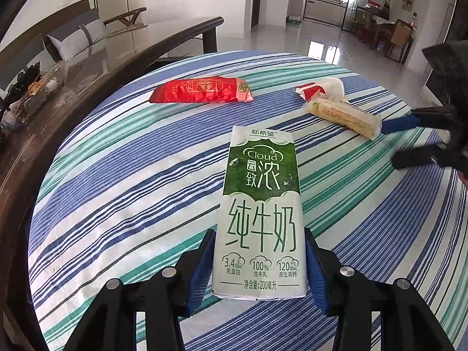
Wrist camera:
(1) Quick check: the green-white milk carton wider than 10 centimeters? Reply YES or NO.
Solution: NO
(2) What's the straight distance from the green-white milk carton at pixel <260, 256> over to the red snack packet at pixel <204, 90>?
Solution: 19.8 centimeters
(3) Which of these is closer to the viewer: the red snack packet at pixel <204, 90> or the green-white milk carton?
Solution: the green-white milk carton
